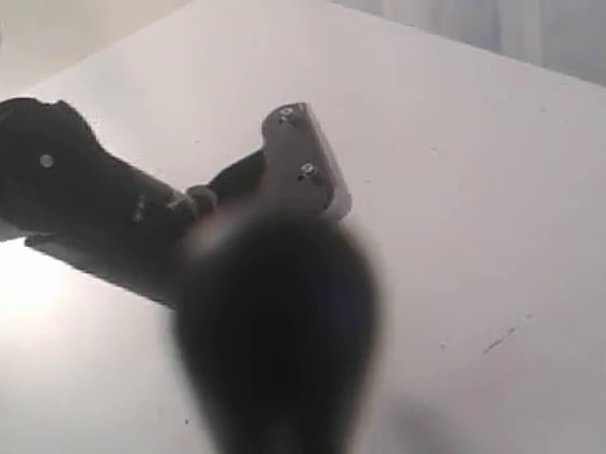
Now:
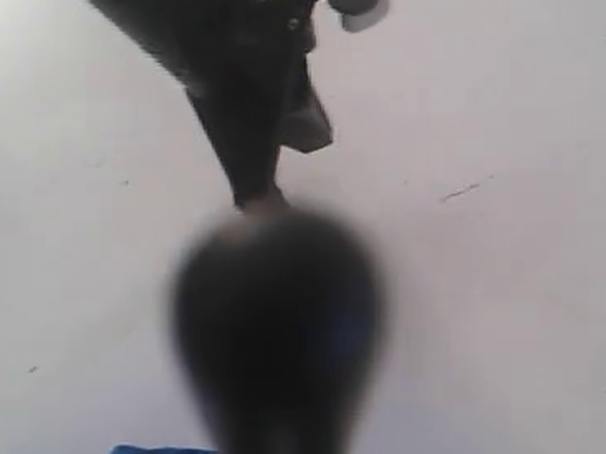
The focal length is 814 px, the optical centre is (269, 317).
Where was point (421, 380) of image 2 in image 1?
out of view
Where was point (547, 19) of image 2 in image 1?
[546, 162]
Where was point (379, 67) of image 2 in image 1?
[396, 249]
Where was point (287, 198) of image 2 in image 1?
hidden
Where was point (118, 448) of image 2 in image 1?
out of view
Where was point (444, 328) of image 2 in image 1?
out of view
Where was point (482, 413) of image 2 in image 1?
out of view
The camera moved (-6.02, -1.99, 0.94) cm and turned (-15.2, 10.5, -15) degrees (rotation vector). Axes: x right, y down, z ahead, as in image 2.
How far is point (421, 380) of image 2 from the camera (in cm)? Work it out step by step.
Same point in image 1: out of view, so can't triangulate
Estimated depth ~ 43.9 cm
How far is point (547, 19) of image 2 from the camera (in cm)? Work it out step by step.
Same point in image 1: (546, 162)
Lens distortion: small
Corrected for the turn = (546, 162) rotated by (15.2, -10.5, 15) degrees = (463, 0)
Disparity in x = 463 - 547 = -84 px
Pixels from centre = 463 - 269 = 194 px
Depth = (focal length * move right - pixels from centre * move ahead) / disparity = (814 * (-6.02) - 194 * 0.94) / (-84) = (-4900.28 - 182.36) / (-84) = -5082.64 / (-84) = 60.5 cm
